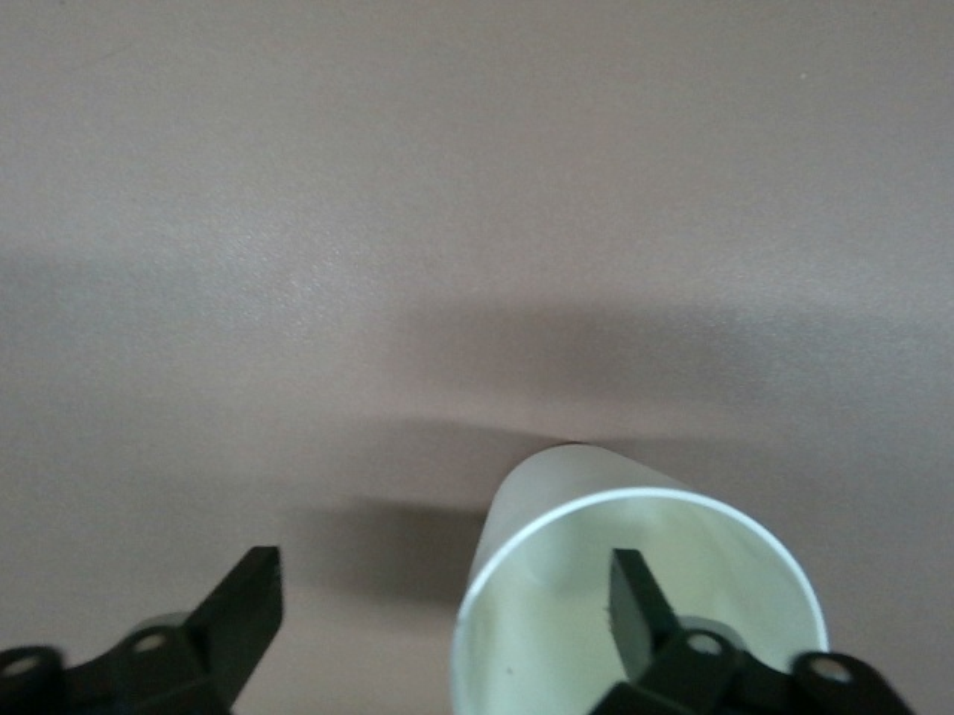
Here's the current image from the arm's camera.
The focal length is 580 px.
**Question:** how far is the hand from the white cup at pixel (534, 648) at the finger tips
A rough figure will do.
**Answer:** 3 cm

